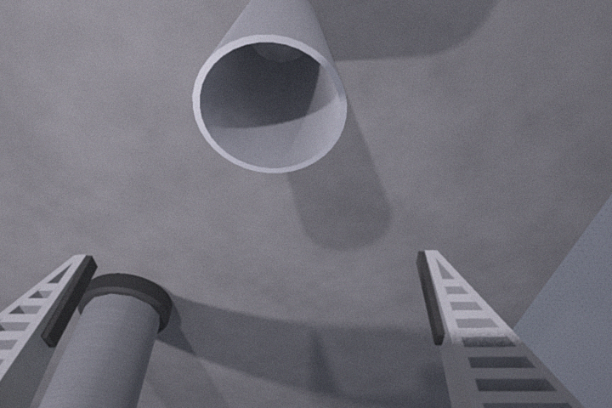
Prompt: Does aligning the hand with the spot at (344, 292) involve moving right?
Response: Yes

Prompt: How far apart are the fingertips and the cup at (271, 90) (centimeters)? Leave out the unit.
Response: 14.9

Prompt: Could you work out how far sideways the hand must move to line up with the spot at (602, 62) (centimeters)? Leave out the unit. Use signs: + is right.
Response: 21.4

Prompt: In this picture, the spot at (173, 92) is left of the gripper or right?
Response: left

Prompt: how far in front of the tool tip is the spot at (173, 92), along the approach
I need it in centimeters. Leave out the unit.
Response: 18.6

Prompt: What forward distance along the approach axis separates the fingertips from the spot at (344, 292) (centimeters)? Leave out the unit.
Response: 19.4

